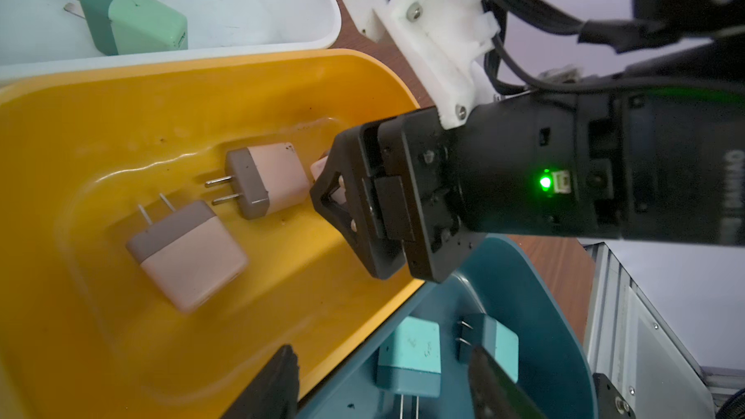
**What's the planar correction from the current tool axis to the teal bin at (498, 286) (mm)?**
108 mm right, then 95 mm down

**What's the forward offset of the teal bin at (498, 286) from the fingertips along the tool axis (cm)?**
about 13 cm

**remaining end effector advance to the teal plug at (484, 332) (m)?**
about 0.09 m

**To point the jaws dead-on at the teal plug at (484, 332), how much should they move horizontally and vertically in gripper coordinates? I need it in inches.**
3 in right, then 4 in down

